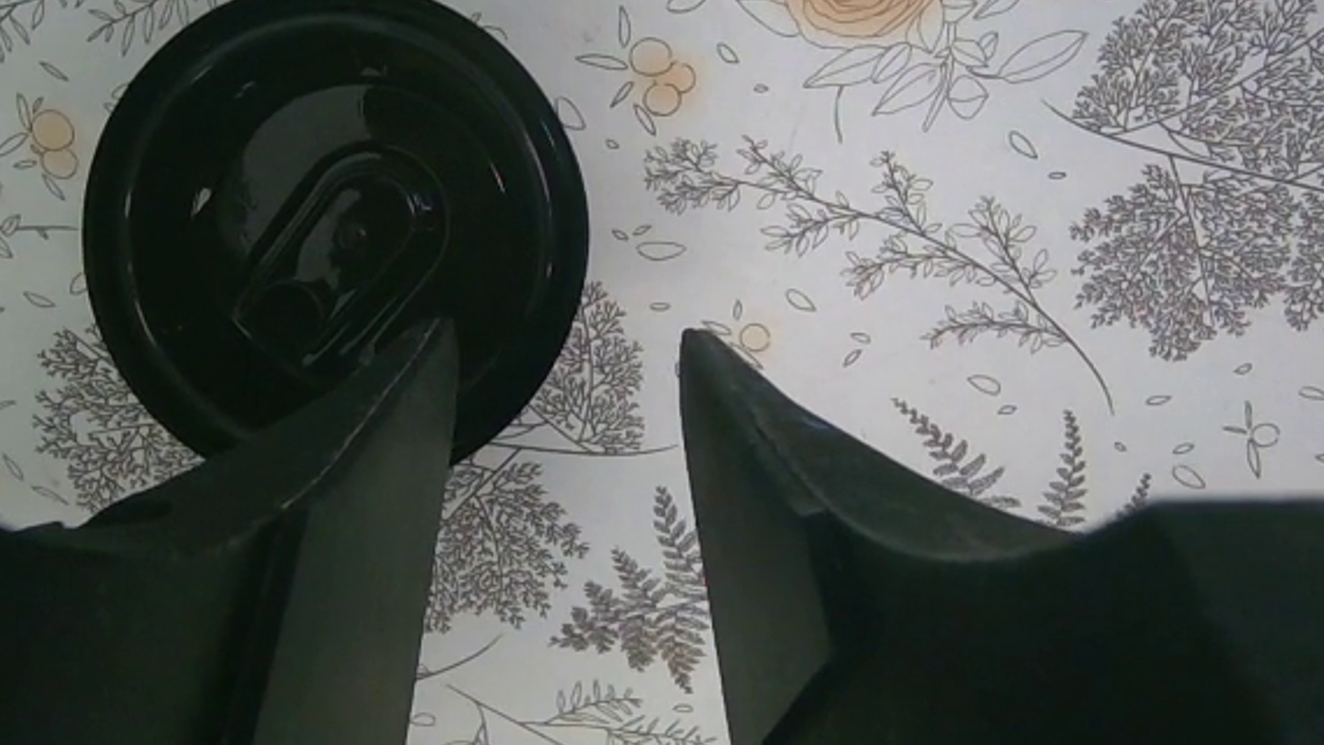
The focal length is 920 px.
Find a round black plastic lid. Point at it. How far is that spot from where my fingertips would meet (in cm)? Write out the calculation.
Where the fingertips would meet: pixel (564, 347), depth ≈ 14.9 cm
Round black plastic lid: pixel (329, 168), depth ≈ 17.7 cm
Ahead = object depth - fingertip depth = 17.7 - 14.9 = 2.8 cm
Right of the fingertips ≈ -4.6 cm
Down from the fingertips ≈ -3.1 cm
Total distance = √(ahead² + right² + down²) = √(2.8² + (-4.6)² + (-3.1)²) = 6.2 cm
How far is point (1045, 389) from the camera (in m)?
0.22
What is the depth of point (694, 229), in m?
0.22
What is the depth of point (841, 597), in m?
0.06
